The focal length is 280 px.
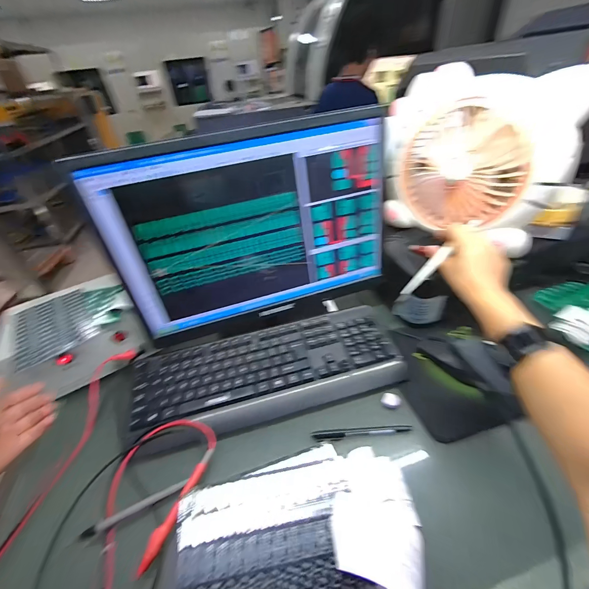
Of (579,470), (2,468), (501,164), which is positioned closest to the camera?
(579,470)

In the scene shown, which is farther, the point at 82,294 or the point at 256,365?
the point at 82,294

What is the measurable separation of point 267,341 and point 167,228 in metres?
0.239

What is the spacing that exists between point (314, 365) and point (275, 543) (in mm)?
238

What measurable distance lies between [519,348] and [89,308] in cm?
62.4

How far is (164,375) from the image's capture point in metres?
0.463

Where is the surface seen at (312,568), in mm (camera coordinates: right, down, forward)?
(16, 230, 238)

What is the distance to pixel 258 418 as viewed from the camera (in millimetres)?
411

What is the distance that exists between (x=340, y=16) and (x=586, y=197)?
2.045 m

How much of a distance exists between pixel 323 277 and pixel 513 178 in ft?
1.037

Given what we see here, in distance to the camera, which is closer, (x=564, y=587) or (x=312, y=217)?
(x=564, y=587)

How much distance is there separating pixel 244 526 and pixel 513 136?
589 mm

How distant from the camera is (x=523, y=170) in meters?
0.401

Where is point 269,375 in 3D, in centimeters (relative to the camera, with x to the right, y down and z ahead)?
(-3.9, 12.9, 45.0)

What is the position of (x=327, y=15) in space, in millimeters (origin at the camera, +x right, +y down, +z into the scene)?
(239, -2011, 2043)

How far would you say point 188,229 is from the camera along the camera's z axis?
1.332 ft

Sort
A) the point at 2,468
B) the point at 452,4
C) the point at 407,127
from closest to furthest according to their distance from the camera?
the point at 2,468 → the point at 407,127 → the point at 452,4

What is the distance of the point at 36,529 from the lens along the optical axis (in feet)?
1.118

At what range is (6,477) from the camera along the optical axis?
1.287 feet

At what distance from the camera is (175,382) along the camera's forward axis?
1.487ft

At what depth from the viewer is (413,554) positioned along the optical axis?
0.770ft

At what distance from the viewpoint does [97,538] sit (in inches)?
12.69

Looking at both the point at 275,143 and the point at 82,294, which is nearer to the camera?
the point at 275,143
